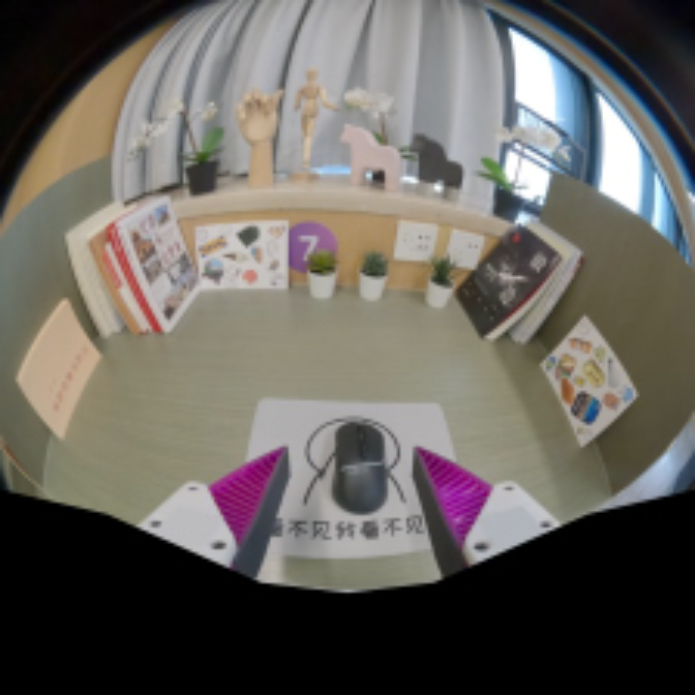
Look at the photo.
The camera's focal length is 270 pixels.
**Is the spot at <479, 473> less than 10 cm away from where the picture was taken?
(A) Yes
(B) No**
(B) No

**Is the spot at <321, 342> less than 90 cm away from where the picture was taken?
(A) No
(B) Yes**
(B) Yes

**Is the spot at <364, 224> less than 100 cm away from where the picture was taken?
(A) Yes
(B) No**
(A) Yes

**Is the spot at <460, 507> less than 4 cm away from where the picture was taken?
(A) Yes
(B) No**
(B) No

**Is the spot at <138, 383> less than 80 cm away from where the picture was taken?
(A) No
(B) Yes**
(B) Yes

